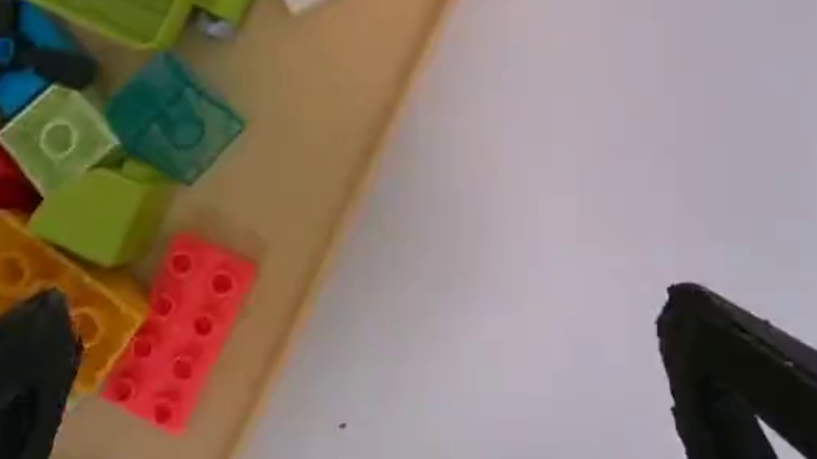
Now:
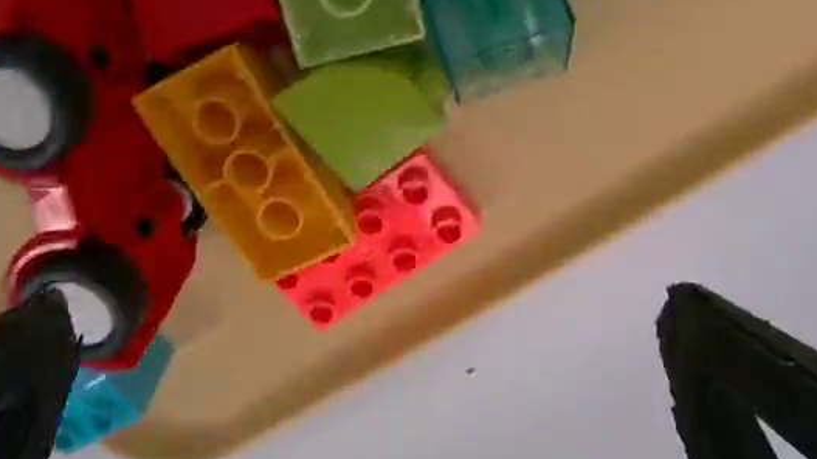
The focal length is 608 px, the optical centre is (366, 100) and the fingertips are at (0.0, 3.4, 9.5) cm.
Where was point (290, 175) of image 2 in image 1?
[77, 289]
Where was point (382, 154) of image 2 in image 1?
[116, 229]
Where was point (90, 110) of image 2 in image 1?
out of view
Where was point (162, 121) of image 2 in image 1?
out of view
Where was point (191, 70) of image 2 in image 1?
out of view
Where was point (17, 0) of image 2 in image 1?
out of view
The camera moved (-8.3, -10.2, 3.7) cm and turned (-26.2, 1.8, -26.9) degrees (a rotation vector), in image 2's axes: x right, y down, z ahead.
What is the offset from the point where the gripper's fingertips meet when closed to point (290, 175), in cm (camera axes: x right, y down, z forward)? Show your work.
Match in image 1: (77, 289)
Lens distortion: small
With the camera's turn undone = (77, 289) rotated by (26.2, -1.8, 26.9) degrees = (59, -146)
Shift in y = -146 - 175 = -321 px
Pixels from centre = -146 - 100 = -246 px
Depth = (focal length × move down - pixels from centre × move ahead) / shift = (608 × (-10.2) - (-246) × 3.7) / (-321) = (-6201.6 - (-910.2)) / (-321) = -5291.4 / (-321) = 16.5 cm
Right of the camera = (x - centre x) × depth / focal length = (290 - 366) × 16.5 / 608 = -2.1 cm
Down from the camera = (y - centre y) × depth / focal length = (175 - 100) × 16.5 / 608 = 2.0 cm
From the fingertips = (right, down, depth) - fingertips = (-2.1, 2.0, 16.5) - (0.0, 3.4, 9.5) = (-2.1, -1.4, 7.0) cm
Between the fingers? no
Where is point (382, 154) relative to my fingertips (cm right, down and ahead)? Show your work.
Match in image 1: (116, 229)
Lens distortion: small
With the camera's turn undone = (116, 229) rotated by (26.2, -1.8, 26.9) degrees = (114, -187)
Shift in y = -187 - 154 = -341 px
Pixels from centre = -187 - 100 = -287 px
Depth = (focal length × move down - pixels from centre × move ahead) / shift = (608 × (-10.2) - (-287) × 3.7) / (-341) = (-6201.6 - (-1061.9)) / (-341) = -5139.7 / (-341) = 15.1 cm
Right of the camera = (x - centre x) × depth / focal length = (382 - 366) × 15.1 / 608 = 0.4 cm
Down from the camera = (y - centre y) × depth / focal length = (154 - 100) × 15.1 / 608 = 1.3 cm
From the fingertips = (right, down, depth) - fingertips = (0.4, 1.3, 15.1) - (0.0, 3.4, 9.5) = (0.4, -2.1, 5.6) cm
Between the fingers? no
